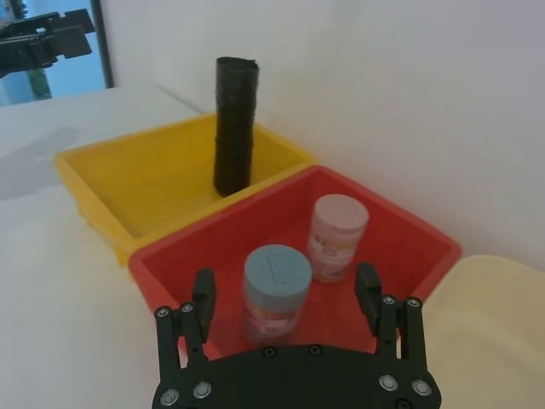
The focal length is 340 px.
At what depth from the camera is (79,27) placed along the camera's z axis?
0.23 m

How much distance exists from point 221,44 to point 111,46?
419 mm

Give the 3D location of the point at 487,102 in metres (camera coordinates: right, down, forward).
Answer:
(0.191, -0.091, 0.297)

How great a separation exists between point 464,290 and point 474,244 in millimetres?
70

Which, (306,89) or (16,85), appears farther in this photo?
(16,85)

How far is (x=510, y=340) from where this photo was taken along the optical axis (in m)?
0.30

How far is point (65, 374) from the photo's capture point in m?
0.24

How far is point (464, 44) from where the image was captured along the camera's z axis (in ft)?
0.96

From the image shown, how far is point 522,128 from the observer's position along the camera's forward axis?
285 mm

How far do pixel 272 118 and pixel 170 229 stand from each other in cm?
27.7

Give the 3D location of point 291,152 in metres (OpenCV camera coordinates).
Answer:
(0.021, -0.064, 0.407)

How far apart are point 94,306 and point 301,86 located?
0.34m

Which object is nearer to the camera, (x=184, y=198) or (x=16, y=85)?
(x=184, y=198)

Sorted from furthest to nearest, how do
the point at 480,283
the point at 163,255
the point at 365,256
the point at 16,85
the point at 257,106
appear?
the point at 16,85 → the point at 257,106 → the point at 365,256 → the point at 480,283 → the point at 163,255

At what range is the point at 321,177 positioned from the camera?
1.242 feet

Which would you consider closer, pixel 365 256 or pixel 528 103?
pixel 528 103

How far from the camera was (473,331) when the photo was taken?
30.9cm

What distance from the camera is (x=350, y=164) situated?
427mm

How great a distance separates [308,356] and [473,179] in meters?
0.30

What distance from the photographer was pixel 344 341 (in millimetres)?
291

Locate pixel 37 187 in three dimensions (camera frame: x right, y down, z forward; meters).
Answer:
(-0.289, -0.022, 0.406)

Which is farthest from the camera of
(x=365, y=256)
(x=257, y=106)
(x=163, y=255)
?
(x=257, y=106)

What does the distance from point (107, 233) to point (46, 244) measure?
0.12 m
